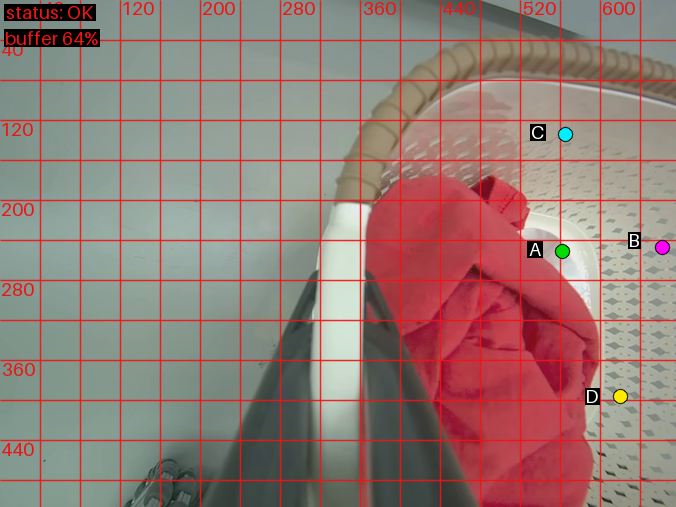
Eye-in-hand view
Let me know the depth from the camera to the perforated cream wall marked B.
23.2 centimetres
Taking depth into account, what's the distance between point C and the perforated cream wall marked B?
14.2 centimetres
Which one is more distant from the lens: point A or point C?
Point A
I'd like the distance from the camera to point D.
26.3 centimetres
